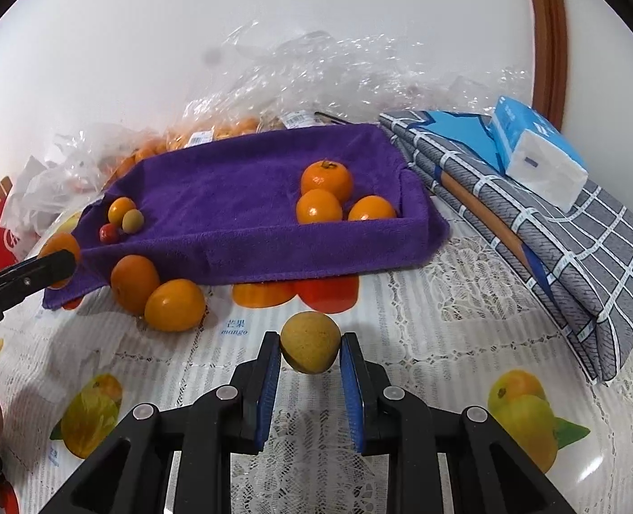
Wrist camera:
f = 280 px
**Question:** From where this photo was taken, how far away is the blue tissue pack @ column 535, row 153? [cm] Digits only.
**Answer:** 18.2

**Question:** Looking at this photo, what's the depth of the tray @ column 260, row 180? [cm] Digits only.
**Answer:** 28.4

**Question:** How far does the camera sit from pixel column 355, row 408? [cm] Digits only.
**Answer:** 7.3

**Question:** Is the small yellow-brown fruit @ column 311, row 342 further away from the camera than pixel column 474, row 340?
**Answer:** no

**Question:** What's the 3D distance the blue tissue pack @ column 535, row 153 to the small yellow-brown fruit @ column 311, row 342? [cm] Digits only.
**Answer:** 25.3

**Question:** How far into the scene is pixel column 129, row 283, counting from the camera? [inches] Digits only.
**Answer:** 6.0

